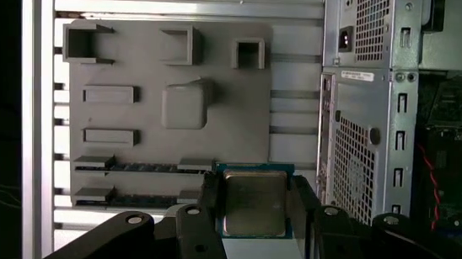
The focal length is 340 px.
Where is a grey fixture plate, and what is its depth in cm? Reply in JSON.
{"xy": [142, 127], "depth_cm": 36.2}
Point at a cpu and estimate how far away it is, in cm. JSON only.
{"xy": [255, 200], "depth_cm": 15.7}
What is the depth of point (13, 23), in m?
1.181
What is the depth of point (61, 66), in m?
0.368
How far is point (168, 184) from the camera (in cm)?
36.5
